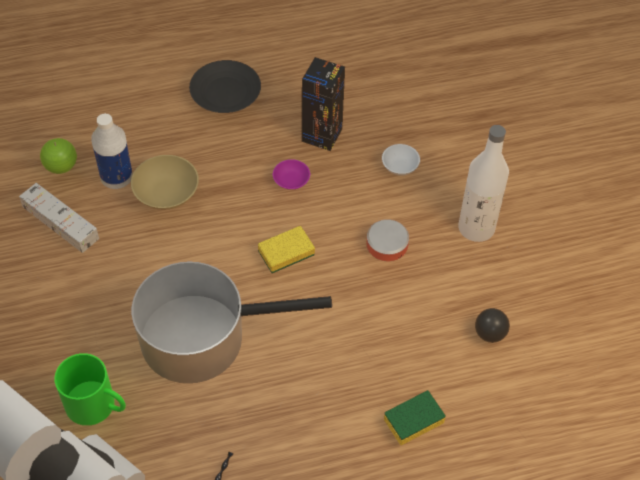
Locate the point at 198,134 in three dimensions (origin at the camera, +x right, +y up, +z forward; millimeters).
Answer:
(-264, 229, 2459)

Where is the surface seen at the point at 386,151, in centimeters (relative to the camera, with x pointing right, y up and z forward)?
(14.1, 18.8, 240.5)

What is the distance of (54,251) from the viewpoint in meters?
2.28

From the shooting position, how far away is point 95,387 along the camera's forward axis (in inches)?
82.62

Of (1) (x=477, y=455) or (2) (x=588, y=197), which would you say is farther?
(2) (x=588, y=197)

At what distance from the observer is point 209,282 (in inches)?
85.40

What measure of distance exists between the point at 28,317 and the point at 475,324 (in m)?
0.86

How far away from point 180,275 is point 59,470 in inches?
25.80

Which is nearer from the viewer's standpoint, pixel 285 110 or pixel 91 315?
pixel 91 315

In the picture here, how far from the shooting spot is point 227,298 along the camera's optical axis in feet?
7.13

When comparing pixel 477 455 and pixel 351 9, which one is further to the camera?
pixel 351 9

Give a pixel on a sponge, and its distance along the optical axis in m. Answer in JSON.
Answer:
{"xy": [414, 417], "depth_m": 2.045}

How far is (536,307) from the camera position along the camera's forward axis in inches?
87.28

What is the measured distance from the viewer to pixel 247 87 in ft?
8.31

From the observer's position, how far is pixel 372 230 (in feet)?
7.46

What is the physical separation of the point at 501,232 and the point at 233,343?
61.7cm

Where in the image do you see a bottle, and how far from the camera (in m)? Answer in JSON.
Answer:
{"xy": [484, 189], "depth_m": 2.165}

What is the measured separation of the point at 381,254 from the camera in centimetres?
225.3

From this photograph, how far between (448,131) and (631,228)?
1.454 feet
